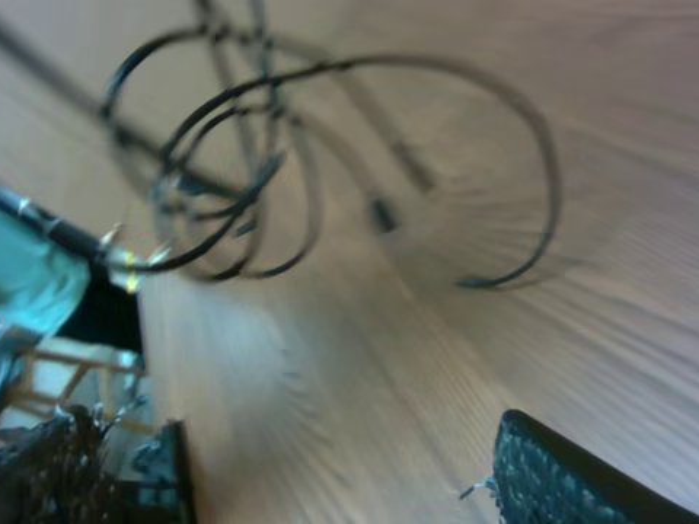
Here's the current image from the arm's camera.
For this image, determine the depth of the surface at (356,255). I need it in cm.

56.3 cm

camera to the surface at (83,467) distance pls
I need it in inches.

3.1 in

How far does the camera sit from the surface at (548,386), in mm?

367 mm

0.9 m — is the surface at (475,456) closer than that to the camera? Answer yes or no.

Yes

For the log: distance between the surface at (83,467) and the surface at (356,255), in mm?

489 mm

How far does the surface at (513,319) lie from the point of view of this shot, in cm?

40.8 cm

